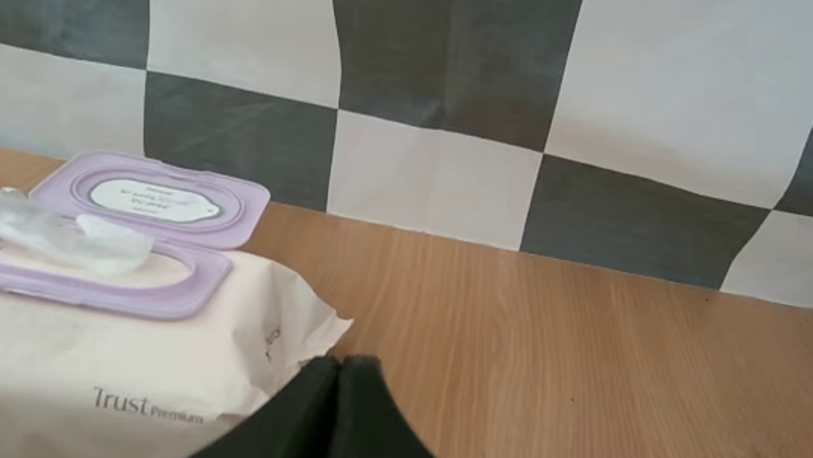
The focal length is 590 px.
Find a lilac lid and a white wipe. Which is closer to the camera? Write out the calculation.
Lilac lid: pixel (170, 203), depth ≈ 32.3 cm
White wipe: pixel (98, 245), depth ≈ 25.6 cm
Comparison: 25.6 < 32.3
Answer: white wipe
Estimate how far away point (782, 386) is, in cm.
36.8
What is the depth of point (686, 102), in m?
0.374
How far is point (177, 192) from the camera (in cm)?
33.3
